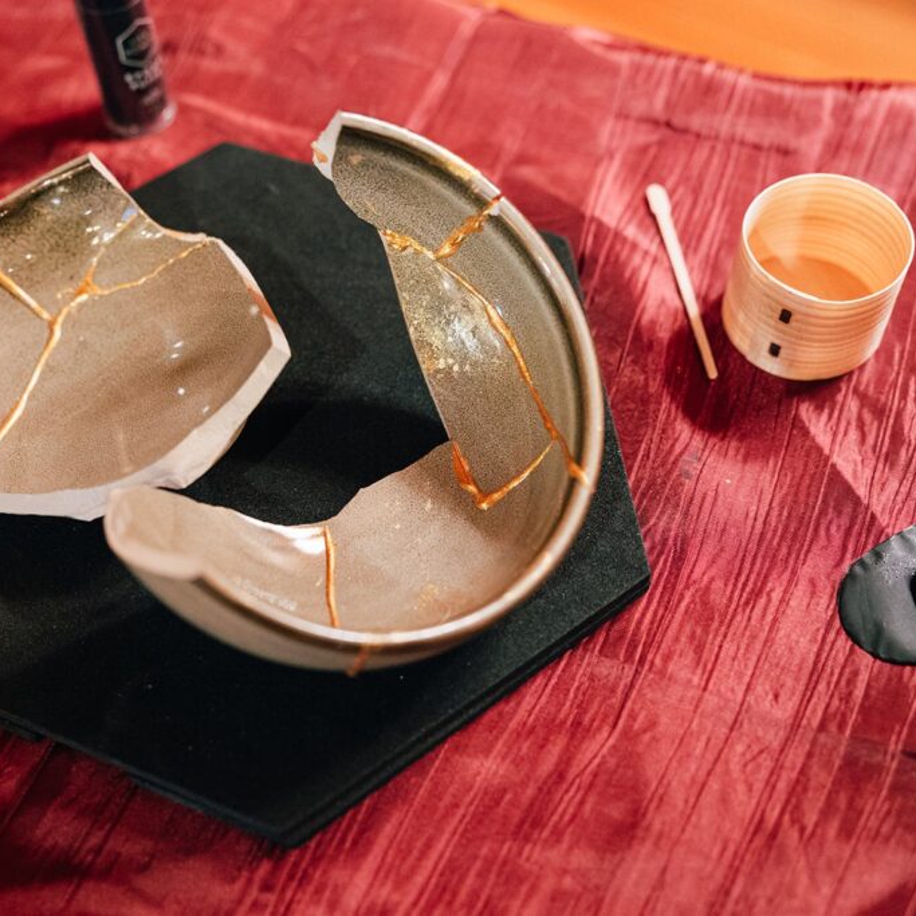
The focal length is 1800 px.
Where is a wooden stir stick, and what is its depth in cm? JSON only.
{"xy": [679, 271], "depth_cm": 64.5}
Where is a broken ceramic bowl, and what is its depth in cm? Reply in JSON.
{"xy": [447, 496], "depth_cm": 56.5}
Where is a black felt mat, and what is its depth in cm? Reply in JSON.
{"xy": [289, 464], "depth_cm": 58.9}
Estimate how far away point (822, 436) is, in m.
0.600
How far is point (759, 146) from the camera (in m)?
0.683
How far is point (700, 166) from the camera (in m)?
0.680
